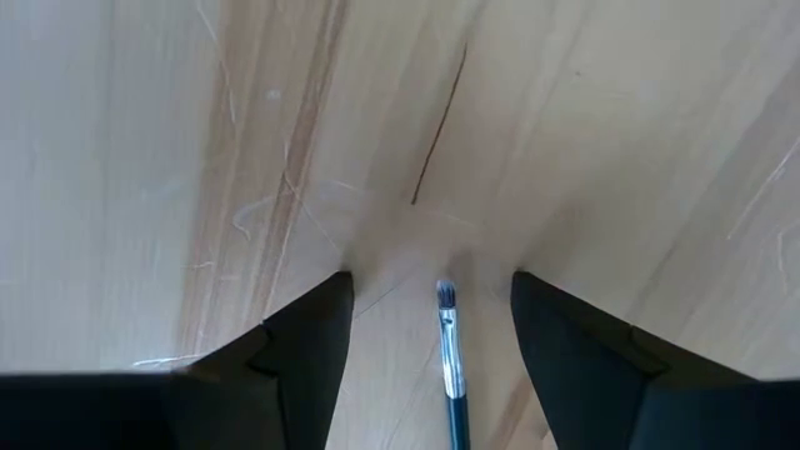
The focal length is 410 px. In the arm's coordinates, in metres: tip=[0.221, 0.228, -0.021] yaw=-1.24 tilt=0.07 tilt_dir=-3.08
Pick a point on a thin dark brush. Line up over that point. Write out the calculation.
Thin dark brush: at (445, 288)
Going straight down, the gripper lands at: (437, 291)
Offset right in the image ≈ 0.001 m
Offset up in the image ≈ 0.006 m
Image right, in the arm's axes = (cos(yaw), sin(yaw)) = (cos(-1.24), sin(-1.24)) = (0.325, -0.946)
Image up, in the arm's axes = (-sin(yaw), cos(yaw)) = (0.946, 0.325)
Move = offset right * image right + offset up * image up = 0.001 * (0.325, -0.946) + 0.006 * (0.946, 0.325) = (0.006, 0.001) m
New position = tip + move = (0.221, 0.228) + (0.006, 0.001) = (0.227, 0.229) m
Distance to move = sqrt(0.006^2 + 0.001^2) = 0.006 m
Already lined up (within 0.02 m)? 0.006 < 0.02, so yes
